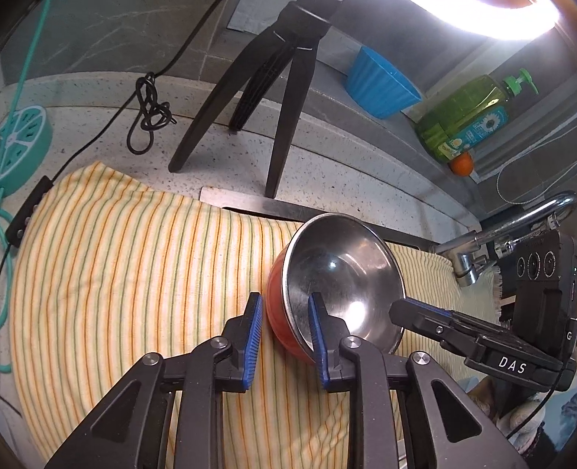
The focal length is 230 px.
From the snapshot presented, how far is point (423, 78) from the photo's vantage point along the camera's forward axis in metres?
0.305

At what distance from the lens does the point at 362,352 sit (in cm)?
7.2

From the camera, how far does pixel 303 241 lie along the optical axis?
158mm

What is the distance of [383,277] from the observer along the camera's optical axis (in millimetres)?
176

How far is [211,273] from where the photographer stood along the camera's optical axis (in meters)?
0.156

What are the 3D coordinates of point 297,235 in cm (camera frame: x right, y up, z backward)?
(0.5, 0.0, -13.4)

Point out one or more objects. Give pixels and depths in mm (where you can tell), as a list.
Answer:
- striped yellow cloth (123, 272): 125 mm
- black tripod (287, 104): 149 mm
- red bowl (346, 275): 182 mm
- faucet (513, 231)
- orange (462, 166): 370 mm
- blue cup (379, 86): 226 mm

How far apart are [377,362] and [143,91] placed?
309 mm

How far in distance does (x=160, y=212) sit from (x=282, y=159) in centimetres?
11.5

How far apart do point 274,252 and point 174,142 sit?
0.164m

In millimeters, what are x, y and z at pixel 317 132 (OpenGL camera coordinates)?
(37, 133, -276)

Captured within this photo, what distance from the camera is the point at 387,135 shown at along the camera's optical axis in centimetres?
29.0

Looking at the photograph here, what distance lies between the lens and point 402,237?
1.101ft

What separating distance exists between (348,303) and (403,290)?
1.83 inches

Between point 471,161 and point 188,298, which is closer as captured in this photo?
point 188,298

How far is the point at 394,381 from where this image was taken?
0.204 ft

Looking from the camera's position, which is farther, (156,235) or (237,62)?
(156,235)

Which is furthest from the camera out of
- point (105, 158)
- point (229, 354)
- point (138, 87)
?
point (105, 158)
